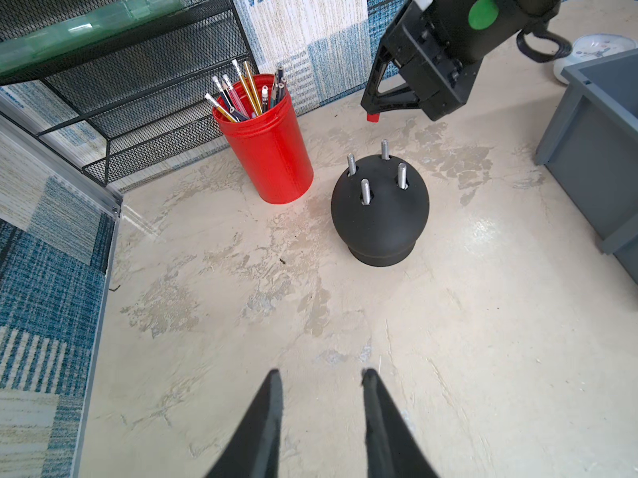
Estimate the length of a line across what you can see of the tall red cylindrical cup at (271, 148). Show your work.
True size ≈ 9.7 cm
Edges: (238, 159), (302, 139)
Size in the image = sqrt((302 - 238)^2 + (159 - 139)^2) = 67 px
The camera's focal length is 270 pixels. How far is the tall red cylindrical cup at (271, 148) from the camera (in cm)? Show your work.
Depth = focal length * true size / size in the image = 270 * 9.7 / 67 = 39.1 cm
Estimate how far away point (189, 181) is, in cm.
54.1
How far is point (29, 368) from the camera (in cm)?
35.2
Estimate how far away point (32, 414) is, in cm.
33.8
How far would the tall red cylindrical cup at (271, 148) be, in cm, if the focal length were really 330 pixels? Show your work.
Depth = focal length * true size / size in the image = 330 * 9.7 / 67 = 47.8 cm
